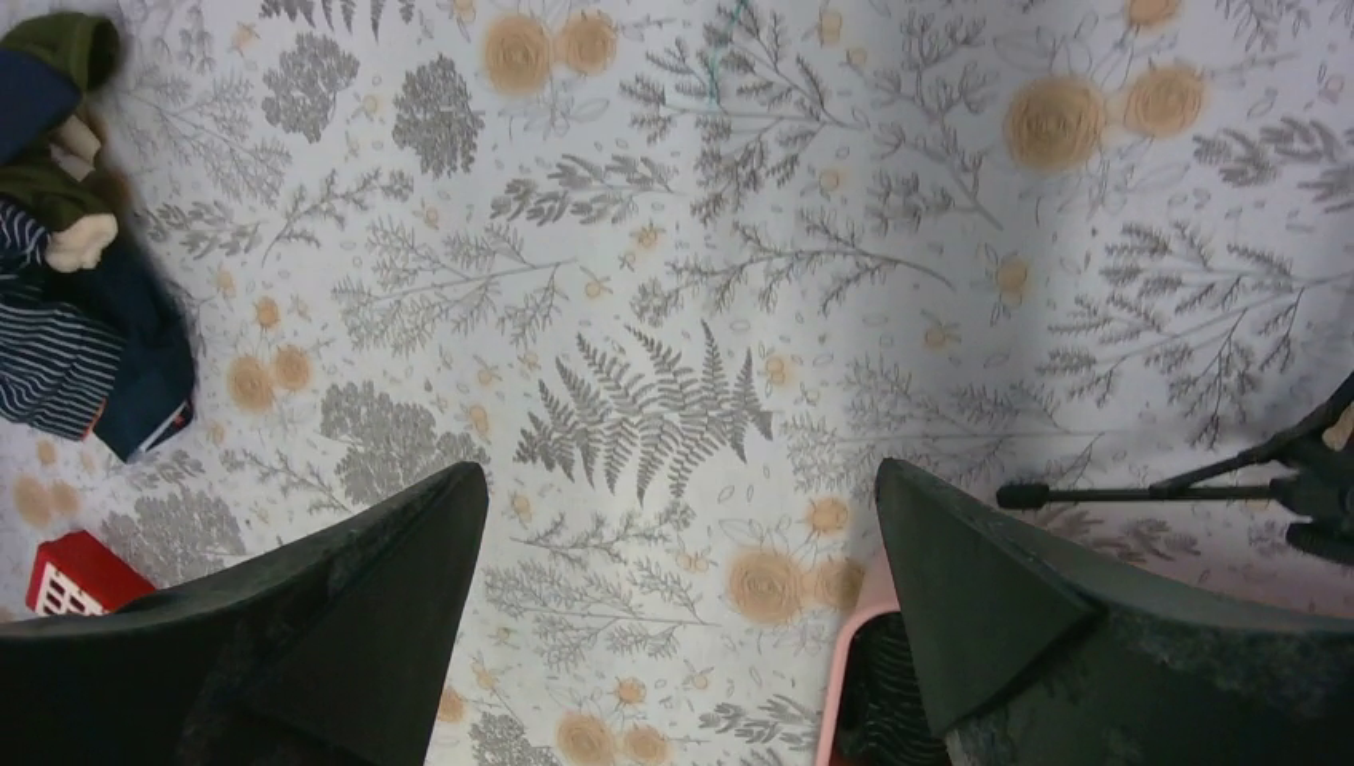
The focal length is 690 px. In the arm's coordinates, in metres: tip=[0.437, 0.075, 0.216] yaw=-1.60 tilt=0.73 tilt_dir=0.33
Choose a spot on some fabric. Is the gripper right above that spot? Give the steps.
Fabric: at (894, 248)
Where the gripper would land: (810, 348)
Gap right in the image ≈ 0.038 m
Gap up in the image ≈ 0.049 m
Image right, in the arm's axes = (cos(yaw), sin(yaw)) = (cos(-1.60), sin(-1.60)) = (-0.029, -1.000)
Image up, in the arm's axes = (-sin(yaw), cos(yaw)) = (1.000, -0.029)
Move = gap right · image right + gap up · image up = 0.038 · (-0.029, -1.000) + 0.049 · (1.000, -0.029) = (0.048, -0.039) m
New position = tip + move = (0.437, 0.075) + (0.048, -0.039) = (0.485, 0.036) m
Distance to move = √(0.048² + (-0.039)²) = 0.062 m
Lined up (within 0.02 m)? 0.062 ≥ 0.02, so no
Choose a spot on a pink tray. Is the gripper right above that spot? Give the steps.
Pink tray: at (877, 602)
Where the gripper would land: (810, 348)
Gap right in the image ≈ 0.040 m
Gap up in the image ≈ -0.095 m
Image right, in the arm's axes = (cos(yaw), sin(yaw)) = (cos(-1.60), sin(-1.60)) = (-0.029, -1.000)
Image up, in the arm's axes = (-sin(yaw), cos(yaw)) = (1.000, -0.029)
Move = gap right · image right + gap up · image up = 0.040 · (-0.029, -1.000) + (-0.095) · (1.000, -0.029) = (-0.096, -0.037) m
New position = tip + move = (0.437, 0.075) + (-0.096, -0.037) = (0.341, 0.038) m
Distance to move = √((-0.096)² + (-0.037)²) = 0.103 m
Lined up (within 0.02 m)? 0.103 ≥ 0.02, so no
